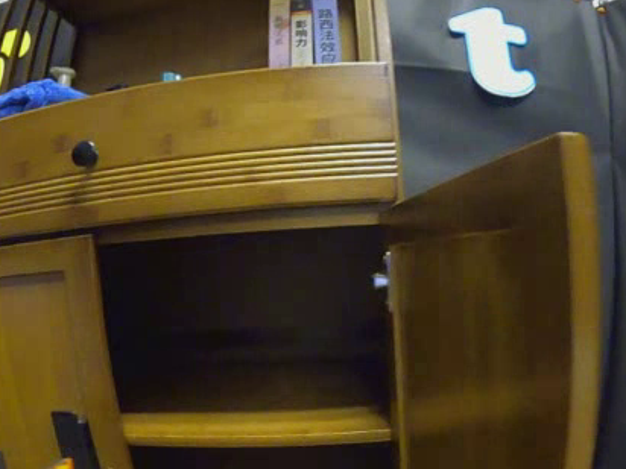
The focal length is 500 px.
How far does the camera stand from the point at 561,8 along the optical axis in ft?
3.653

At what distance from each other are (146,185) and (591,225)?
0.385 m

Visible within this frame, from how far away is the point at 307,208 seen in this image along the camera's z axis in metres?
0.428

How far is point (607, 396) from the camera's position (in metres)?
0.982

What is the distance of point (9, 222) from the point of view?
42.9 centimetres

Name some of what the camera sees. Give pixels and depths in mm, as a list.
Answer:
- blue cloth (17, 103): 490 mm

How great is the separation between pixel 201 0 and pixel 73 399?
83.9cm

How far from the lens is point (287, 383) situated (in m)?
0.605

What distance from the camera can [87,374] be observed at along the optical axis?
1.369ft

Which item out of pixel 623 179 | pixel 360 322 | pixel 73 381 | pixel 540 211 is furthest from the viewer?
pixel 623 179

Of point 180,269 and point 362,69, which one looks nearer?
point 362,69

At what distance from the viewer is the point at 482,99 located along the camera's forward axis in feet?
3.410

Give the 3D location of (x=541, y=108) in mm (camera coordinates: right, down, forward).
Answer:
(537, -365, 1048)

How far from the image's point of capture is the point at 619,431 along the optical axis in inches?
36.35

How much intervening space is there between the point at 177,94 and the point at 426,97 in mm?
725

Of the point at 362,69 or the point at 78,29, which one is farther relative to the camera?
the point at 78,29

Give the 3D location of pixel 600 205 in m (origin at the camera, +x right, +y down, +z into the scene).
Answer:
(0.698, -0.103, 1.040)

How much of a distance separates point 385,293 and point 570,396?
28.3cm
